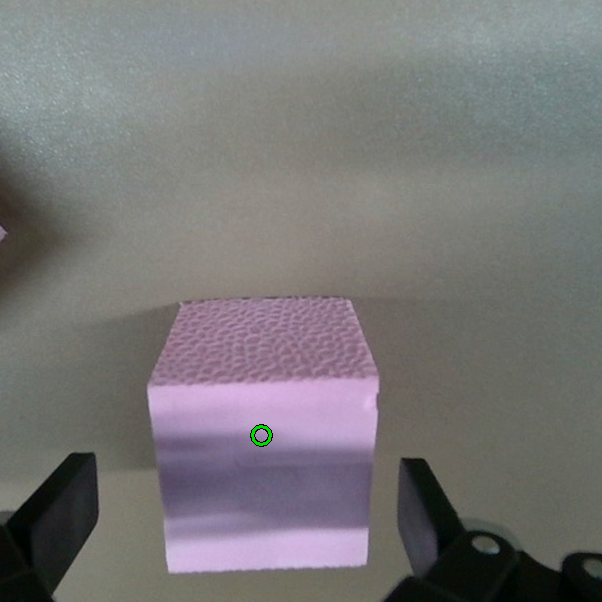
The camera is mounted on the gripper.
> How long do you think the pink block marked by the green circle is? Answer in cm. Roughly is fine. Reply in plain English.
It comes to about 8 cm.
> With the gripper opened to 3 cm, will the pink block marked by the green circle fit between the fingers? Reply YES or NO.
NO
